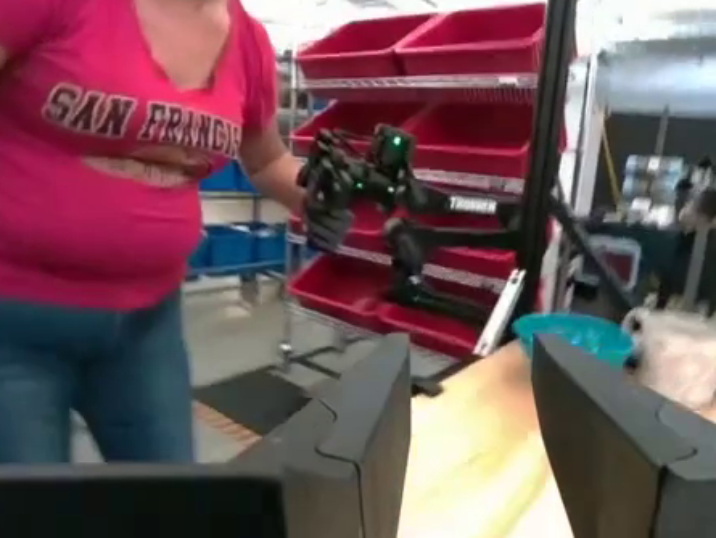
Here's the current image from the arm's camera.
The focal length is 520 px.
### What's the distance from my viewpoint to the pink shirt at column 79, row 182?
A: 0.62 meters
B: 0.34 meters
A

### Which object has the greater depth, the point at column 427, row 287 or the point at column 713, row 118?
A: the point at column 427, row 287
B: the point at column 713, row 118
B

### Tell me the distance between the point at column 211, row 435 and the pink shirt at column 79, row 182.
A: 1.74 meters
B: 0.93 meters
A

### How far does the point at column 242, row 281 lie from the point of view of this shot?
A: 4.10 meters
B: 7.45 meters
A

